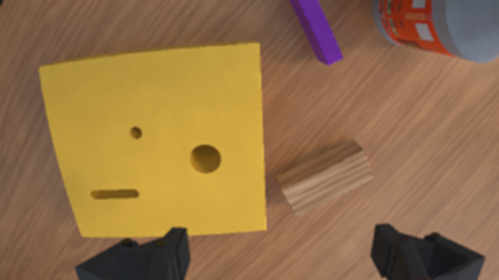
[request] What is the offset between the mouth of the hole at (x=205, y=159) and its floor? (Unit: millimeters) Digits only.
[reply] 38
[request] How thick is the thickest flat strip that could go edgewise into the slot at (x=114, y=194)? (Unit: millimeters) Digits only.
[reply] 9
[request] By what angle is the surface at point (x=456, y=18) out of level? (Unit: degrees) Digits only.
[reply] 55
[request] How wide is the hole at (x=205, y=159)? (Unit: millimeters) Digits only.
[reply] 26
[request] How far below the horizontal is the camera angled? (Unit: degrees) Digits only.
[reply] 69
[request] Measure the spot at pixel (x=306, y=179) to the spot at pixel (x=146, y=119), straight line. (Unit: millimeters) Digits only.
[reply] 148
